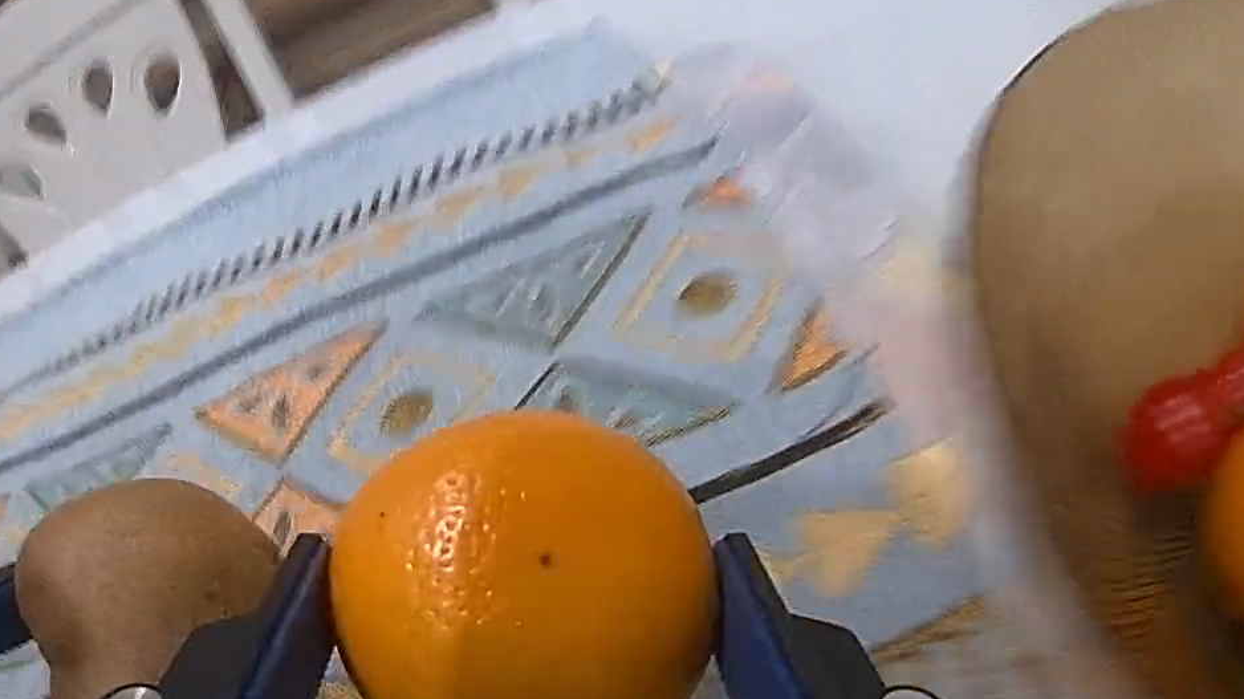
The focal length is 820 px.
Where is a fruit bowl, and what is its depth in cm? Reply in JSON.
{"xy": [1177, 139], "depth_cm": 18.3}
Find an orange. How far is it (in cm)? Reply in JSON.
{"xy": [520, 571], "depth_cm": 9.7}
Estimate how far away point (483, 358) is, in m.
0.264
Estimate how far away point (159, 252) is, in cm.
44.5
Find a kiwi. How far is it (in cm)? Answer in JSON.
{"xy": [122, 571], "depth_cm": 13.2}
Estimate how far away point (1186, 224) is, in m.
0.184
